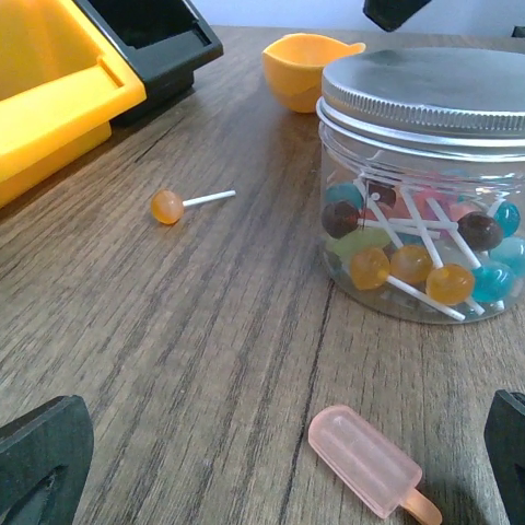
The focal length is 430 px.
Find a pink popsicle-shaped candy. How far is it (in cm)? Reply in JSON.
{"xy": [363, 458], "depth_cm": 10.2}
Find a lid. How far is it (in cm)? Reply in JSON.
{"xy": [439, 98], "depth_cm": 10.8}
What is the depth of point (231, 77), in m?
0.345
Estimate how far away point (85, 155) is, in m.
0.226
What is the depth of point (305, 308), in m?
0.142
